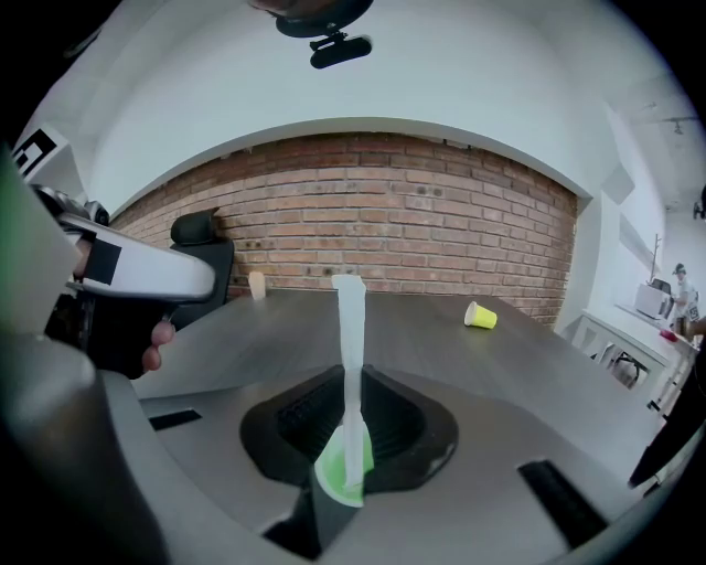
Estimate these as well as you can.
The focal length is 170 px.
What's the distance from my viewpoint to the spot at pixel (x=276, y=267)? A rough figure will do. Reply in plain English. In this image, the depth of the spot at pixel (x=276, y=267) is roughly 28 inches.
What's the depth of the spot at pixel (x=318, y=359) in this frame? A rough figure will do. Reply in plain English. In this image, the depth of the spot at pixel (x=318, y=359) is roughly 13 inches.
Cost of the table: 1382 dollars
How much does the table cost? The table costs 1382 dollars.
does the spot @ (x=351, y=330) sit further than 5 inches away from the lens
Return a boolean. False
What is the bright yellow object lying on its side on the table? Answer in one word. Cup
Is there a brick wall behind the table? Yes, there is a brick wall behind the table.
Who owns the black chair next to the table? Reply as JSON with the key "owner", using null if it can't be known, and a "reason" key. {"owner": null, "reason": "The photo does not show who owns the chair."}
Which is more close to camera, the spot at pixel (x=406, y=141) or the spot at pixel (x=237, y=232)? Reply in plain English. Of the spot at pixel (x=237, y=232) and the spot at pixel (x=406, y=141), the one nearer the lens is the spot at pixel (x=406, y=141).
